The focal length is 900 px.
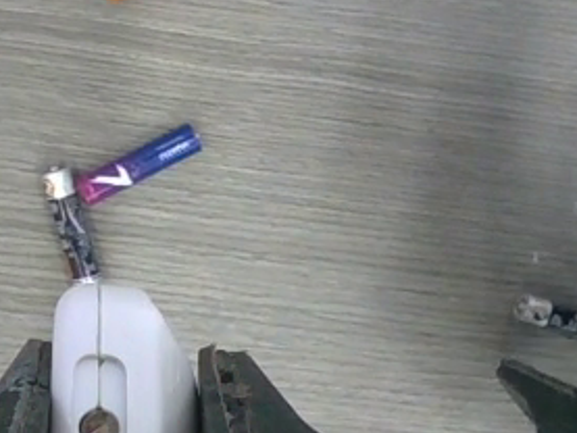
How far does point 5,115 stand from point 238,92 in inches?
3.12

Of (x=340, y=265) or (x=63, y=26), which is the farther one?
(x=340, y=265)

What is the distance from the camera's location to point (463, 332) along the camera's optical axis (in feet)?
1.10

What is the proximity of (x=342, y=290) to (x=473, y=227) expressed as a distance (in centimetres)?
5.1

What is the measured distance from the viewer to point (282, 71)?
0.31m

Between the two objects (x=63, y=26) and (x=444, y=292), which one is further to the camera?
(x=444, y=292)

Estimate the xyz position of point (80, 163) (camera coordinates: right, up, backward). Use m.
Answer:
(-0.072, 0.018, -0.301)

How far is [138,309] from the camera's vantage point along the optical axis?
12.2 centimetres

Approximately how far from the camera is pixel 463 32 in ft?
1.05

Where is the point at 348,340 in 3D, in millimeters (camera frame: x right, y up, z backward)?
(20, -45, -329)

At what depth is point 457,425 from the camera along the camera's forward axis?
0.34 metres

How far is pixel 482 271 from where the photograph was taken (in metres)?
0.33

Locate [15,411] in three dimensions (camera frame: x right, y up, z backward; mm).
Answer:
(-34, -24, -108)

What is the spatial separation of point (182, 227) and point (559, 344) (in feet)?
0.48

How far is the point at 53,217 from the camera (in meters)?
0.30

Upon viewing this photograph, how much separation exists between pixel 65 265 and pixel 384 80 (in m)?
0.13

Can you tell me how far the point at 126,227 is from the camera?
30.8cm

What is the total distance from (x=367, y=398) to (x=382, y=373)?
1.1cm

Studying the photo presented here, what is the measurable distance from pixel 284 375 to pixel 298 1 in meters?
0.13

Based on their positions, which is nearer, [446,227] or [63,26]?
[63,26]

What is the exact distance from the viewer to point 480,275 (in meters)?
0.33
